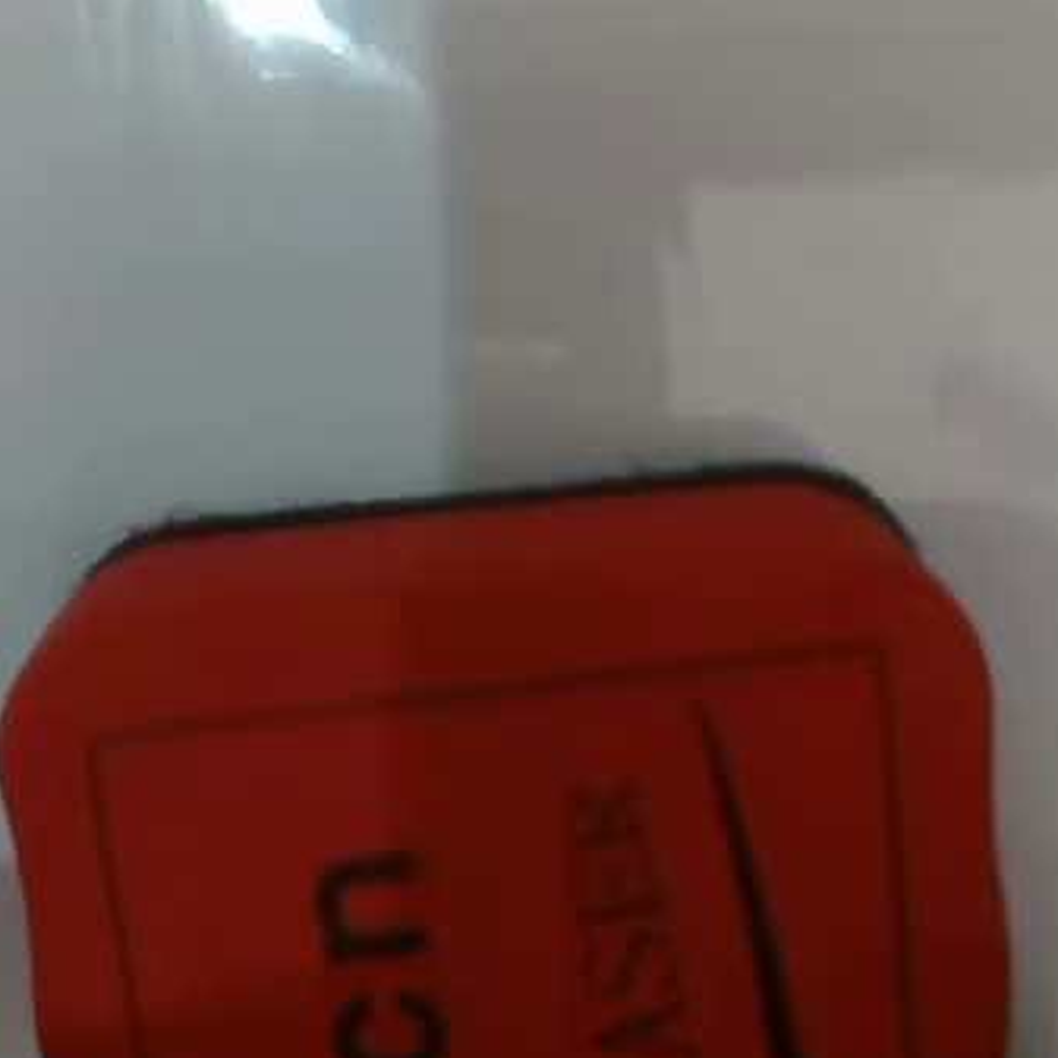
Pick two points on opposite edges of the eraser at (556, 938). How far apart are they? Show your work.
Physical size ≈ 5.6 cm
Edges: (29, 938), (1006, 938)
Size in pixels = 1006 - 29 = 977 px
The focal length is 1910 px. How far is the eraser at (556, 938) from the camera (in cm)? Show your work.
Distance from the camera = focal length × physical size / size in pixels = 1910 × 5.6 / 977 = 10.9 cm
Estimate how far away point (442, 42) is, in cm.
11.4
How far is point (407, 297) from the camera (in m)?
0.118
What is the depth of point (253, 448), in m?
0.121
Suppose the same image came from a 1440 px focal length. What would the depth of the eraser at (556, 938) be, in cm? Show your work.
Distance from the camera = focal length × physical size / size in pixels = 1440 × 5.6 / 977 = 8.3 cm
